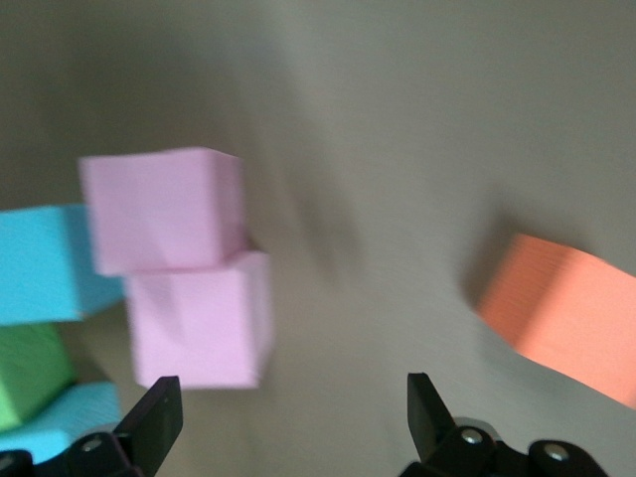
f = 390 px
Which side edge, left or right, could the cyan cube at <50, 280> reach with the shorter sideways trip?

Left

Using column numbers that increase to the right, is the column of the cyan cube at <50, 280> the smaller number compared with the pink foam cube at <202, 328>?

Yes

Suppose I mirror this picture across its horizontal axis. Would the green cube at <36, 370> then appear on the right or left?

Left

For someone opposite the camera, to bring the green cube at <36, 370> closer to the pink foam cube at <202, 328>, should I say move it to your right or left?

Left

